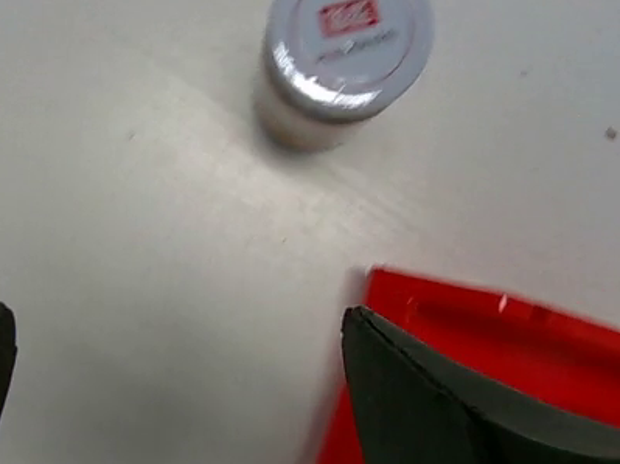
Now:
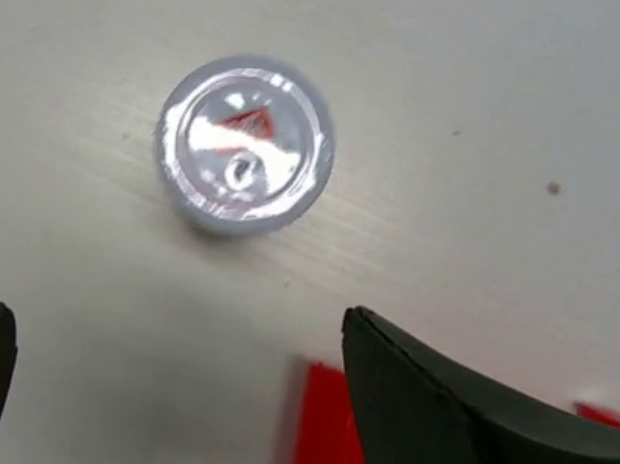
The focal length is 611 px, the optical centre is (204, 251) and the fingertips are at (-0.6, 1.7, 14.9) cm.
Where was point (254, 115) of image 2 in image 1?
[362, 2]
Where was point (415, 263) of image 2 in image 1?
[475, 192]
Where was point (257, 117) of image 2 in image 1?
[364, 4]
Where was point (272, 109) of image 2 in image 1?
out of view
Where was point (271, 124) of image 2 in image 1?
[377, 11]
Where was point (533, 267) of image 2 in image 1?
[586, 207]
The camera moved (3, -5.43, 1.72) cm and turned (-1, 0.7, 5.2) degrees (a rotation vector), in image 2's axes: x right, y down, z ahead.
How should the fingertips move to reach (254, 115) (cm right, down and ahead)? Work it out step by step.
In image 1: (362, 2)
Lens distortion: small
Without the rotation = (362, 2) rotated by (1, -0.7, -5.2) degrees = (331, -23)
Shift in y = -23 - 115 = -138 px
Pixels from centre = -23 - 251 = -274 px
Depth = (focal length * move down - pixels from centre * move ahead) / shift = (611 * (-5.43) - (-274) * 1.72) / (-138) = (-3317.73 - (-471.28)) / (-138) = -2846.45 / (-138) = 20.6 cm
Right of the camera = (x - centre x) * depth / focal length = (254 - 204) * 20.6 / 611 = 1.7 cm
Down from the camera = (y - centre y) * depth / focal length = (115 - 251) * 20.6 / 611 = -4.6 cm
From the fingertips = (right, down, depth) - fingertips = (1.7, -4.6, 20.6) - (-0.6, 1.7, 14.9) = (2.3, -6.3, 5.7) cm
Would the fingertips close on that exact spot? no
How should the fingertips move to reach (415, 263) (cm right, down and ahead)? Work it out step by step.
In image 1: (475, 192)
Lens distortion: small
Without the rotation = (475, 192) rotated by (1, -0.7, -5.2) degrees = (460, 158)
Shift in y = 158 - 263 = -105 px
Pixels from centre = 158 - 251 = -93 px
Depth = (focal length * move down - pixels from centre * move ahead) / shift = (611 * (-5.43) - (-93) * 1.72) / (-105) = (-3317.73 - (-159.96)) / (-105) = -3157.77 / (-105) = 30.1 cm
Right of the camera = (x - centre x) * depth / focal length = (415 - 204) * 30.1 / 611 = 10.4 cm
Down from the camera = (y - centre y) * depth / focal length = (263 - 251) * 30.1 / 611 = 0.6 cm
From the fingertips = (right, down, depth) - fingertips = (10.4, 0.6, 30.1) - (-0.6, 1.7, 14.9) = (11.0, -1.1, 15.2) cm
Would the fingertips close on that exact spot? no
